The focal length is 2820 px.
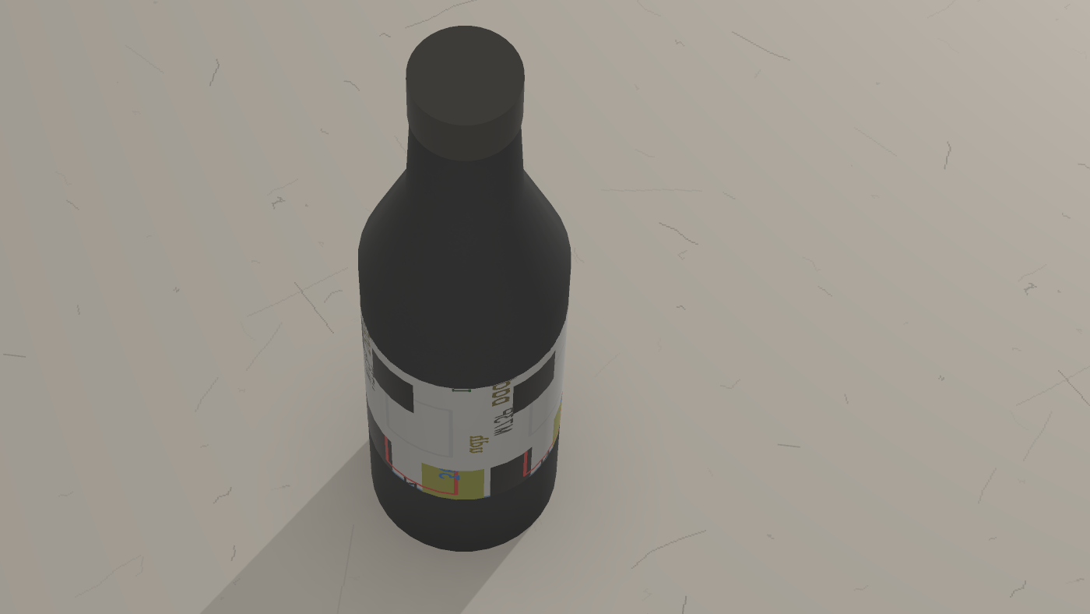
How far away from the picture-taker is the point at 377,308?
782 millimetres

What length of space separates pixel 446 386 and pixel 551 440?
0.077 meters

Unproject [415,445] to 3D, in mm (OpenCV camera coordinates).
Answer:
(-39, 41, 838)

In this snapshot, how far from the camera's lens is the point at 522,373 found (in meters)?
0.800

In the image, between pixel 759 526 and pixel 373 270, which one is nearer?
pixel 373 270

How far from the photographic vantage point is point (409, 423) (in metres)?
0.827

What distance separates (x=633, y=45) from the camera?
992mm

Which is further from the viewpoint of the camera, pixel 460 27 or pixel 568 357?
pixel 568 357

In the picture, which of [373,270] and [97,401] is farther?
[97,401]

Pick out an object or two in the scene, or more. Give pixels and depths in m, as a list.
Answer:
- bottle (464, 307): 0.766 m

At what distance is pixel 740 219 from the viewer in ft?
3.148

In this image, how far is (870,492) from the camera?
2.993ft

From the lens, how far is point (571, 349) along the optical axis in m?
0.934

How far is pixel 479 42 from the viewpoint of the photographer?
0.714 meters

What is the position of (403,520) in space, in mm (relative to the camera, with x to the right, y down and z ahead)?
(-45, 68, 893)

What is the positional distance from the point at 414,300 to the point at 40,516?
19.4 cm

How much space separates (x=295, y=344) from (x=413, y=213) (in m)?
0.189

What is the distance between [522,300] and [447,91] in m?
0.085
